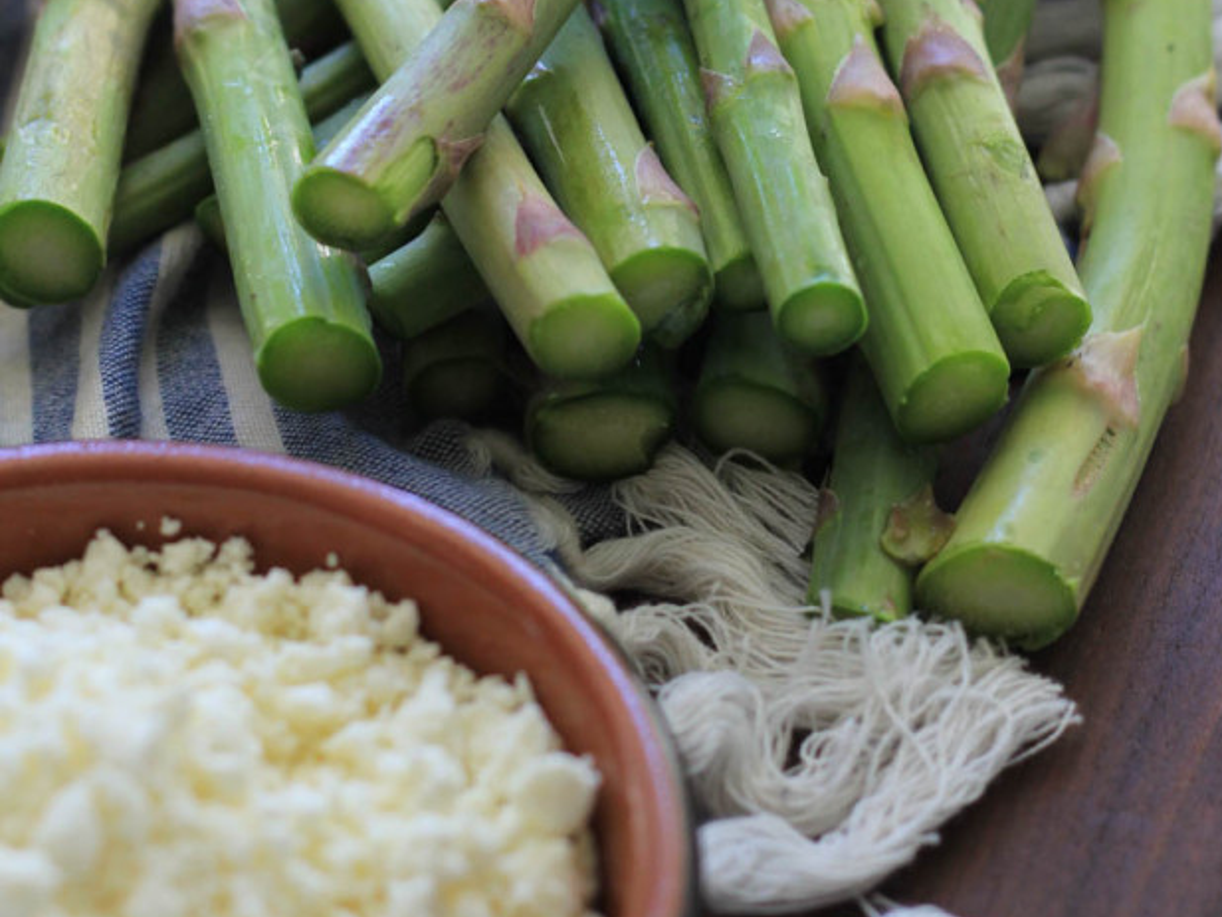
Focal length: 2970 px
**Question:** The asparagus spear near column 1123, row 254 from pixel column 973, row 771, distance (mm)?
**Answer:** They're about 60 mm apart.

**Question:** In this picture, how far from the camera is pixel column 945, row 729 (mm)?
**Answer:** I'd say 285 mm.

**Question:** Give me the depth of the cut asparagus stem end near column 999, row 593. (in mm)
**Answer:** Its depth is about 291 mm.

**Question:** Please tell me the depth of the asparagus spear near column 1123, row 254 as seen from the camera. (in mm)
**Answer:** Close to 315 mm.

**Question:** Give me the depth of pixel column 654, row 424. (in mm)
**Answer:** Depth: 304 mm.

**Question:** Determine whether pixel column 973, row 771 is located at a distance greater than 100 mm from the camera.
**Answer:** yes

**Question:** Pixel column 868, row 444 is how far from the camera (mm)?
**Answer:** Estimated at 303 mm.

